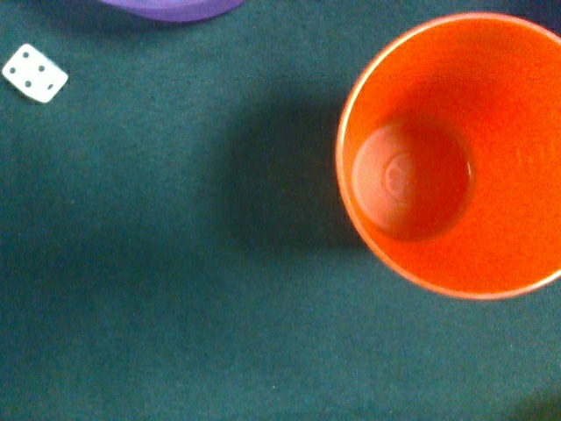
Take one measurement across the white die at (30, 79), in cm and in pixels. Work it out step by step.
True size ≈ 1.7 cm
Edge pixels: (21, 91), (48, 58)
Apparent size = sqrt((48 - 21)^2 + (91 - 58)^2) = 43 px
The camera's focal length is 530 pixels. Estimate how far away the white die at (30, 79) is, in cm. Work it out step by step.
Distance from the camera = focal length * true size / apparent size = 530 * 1.7 / 43 = 21.0 cm
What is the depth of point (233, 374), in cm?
22.9
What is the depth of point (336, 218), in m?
0.229
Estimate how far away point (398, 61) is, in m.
0.160
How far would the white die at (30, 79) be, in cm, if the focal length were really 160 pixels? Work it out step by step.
Distance from the camera = focal length * true size / apparent size = 160 * 1.7 / 43 = 6.3 cm
